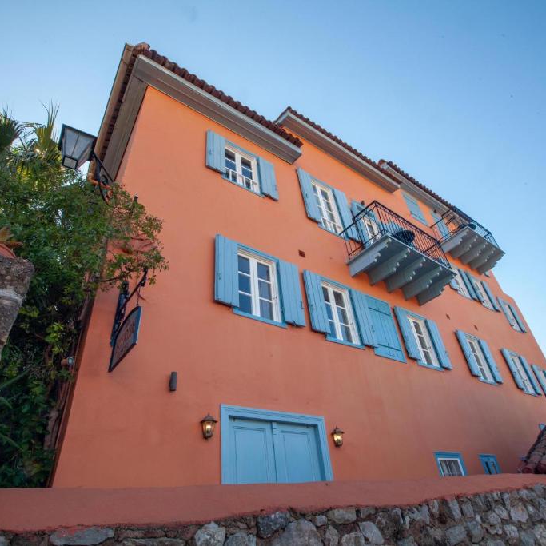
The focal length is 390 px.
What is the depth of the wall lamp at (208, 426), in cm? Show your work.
Edges: (210, 414), (205, 439)
Actual size: about 28.4 cm
Size in the image = sqrt((210 - 205)^2 + (439 - 414)^2) = 25 px
Depth = focal length * actual size / size in the image = 390 * 28.4 / 25 = 443.0 cm
